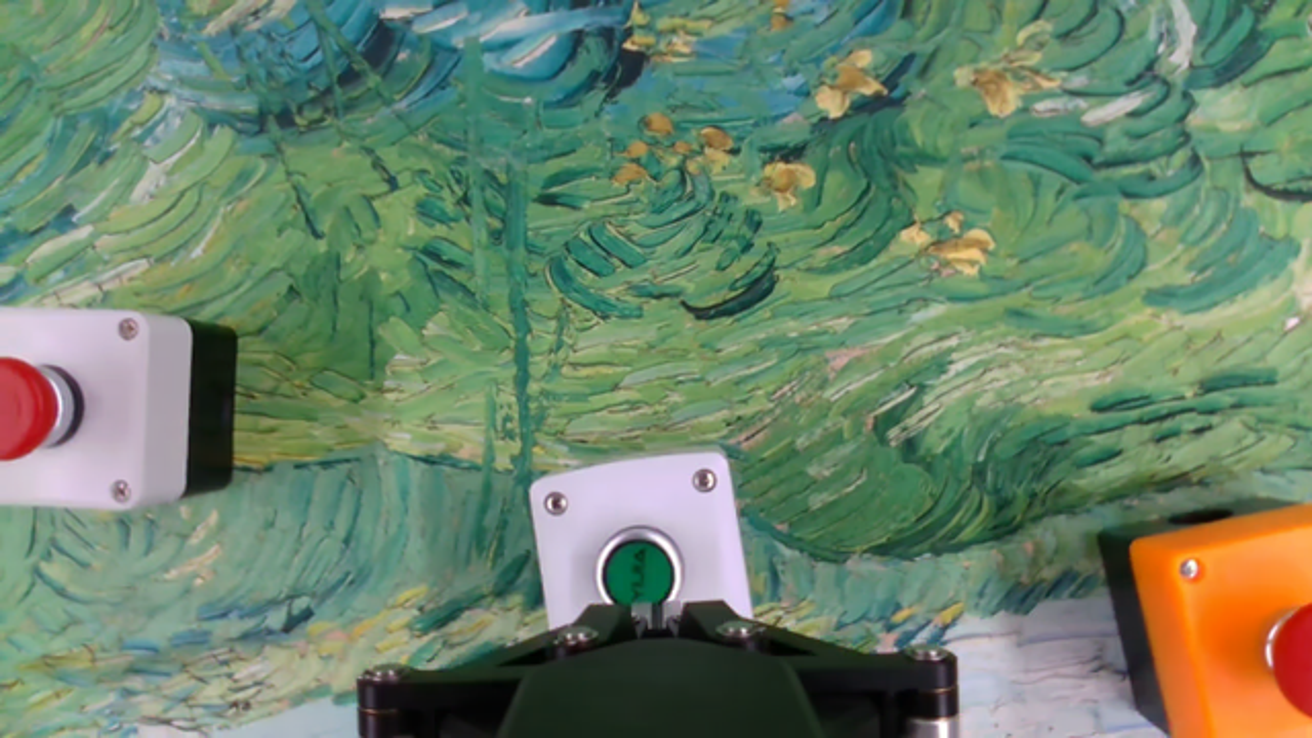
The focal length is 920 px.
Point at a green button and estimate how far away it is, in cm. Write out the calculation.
Position in the image: (640, 566)
Edge pixels: (603, 571), (673, 571)
Apparent size = 673 - 603 = 70 px
Physical size: about 2.3 cm
Depth = focal length * physical size / apparent size = 920 * 2.3 / 70 = 30.2 cm
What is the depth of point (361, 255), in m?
0.401
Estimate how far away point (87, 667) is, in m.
0.403
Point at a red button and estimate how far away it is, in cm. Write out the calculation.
Position in the image: (29, 400)
Edge pixels: (29, 365), (29, 452)
Apparent size = 452 - 365 = 87 px
Physical size: about 2.9 cm
Depth = focal length * physical size / apparent size = 920 * 2.9 / 87 = 30.7 cm
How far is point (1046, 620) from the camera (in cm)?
38.5
